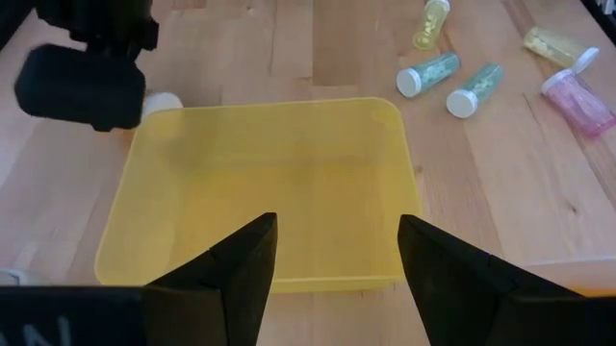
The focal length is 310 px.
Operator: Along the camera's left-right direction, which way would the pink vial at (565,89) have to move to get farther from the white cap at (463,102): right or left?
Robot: right
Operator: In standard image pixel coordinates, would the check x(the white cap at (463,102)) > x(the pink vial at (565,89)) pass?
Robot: no
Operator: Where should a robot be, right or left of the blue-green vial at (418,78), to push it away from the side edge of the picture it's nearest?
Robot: right
